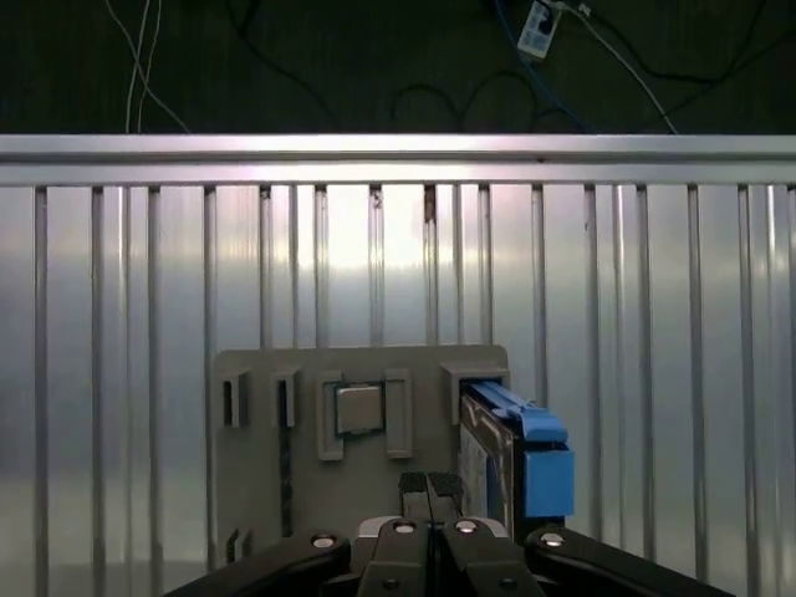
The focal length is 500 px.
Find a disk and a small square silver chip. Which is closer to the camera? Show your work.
Disk: at (513, 450), depth ≈ 20.4 cm
Small square silver chip: at (360, 409), depth ≈ 33.9 cm
Compare the depths: 20.4 < 33.9
Answer: disk
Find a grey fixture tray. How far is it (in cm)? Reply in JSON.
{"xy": [250, 455], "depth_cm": 34.4}
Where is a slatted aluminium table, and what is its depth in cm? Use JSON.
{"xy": [124, 312], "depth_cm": 35.2}
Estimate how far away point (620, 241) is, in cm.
36.9
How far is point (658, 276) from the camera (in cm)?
36.9
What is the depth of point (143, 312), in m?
0.35
